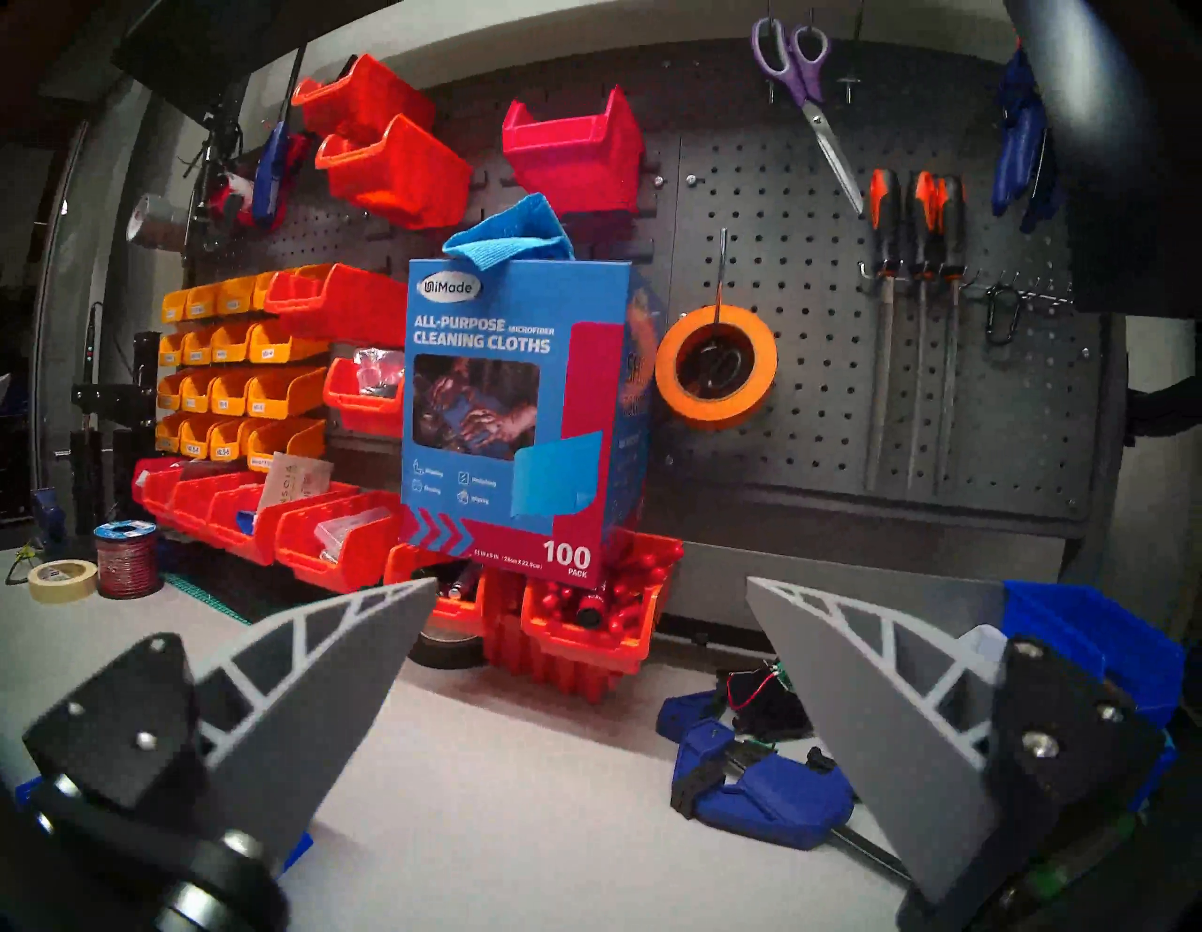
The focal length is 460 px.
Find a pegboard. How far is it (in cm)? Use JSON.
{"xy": [924, 111], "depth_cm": 38.2}
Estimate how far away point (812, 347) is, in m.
0.444
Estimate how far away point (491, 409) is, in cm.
34.2
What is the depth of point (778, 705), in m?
0.390
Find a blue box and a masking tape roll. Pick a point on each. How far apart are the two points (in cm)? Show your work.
Blue box: pixel (527, 354), depth ≈ 32.8 cm
Masking tape roll: pixel (740, 325), depth ≈ 42.5 cm
Offset in the image plane ≈ 19.4 cm
Depth offset = 42.5 - 32.8 = 9.7 cm
Total distance = √(offset in the image plane² + depth offset²) = √(19.4² + 9.7²) = 21.7 cm
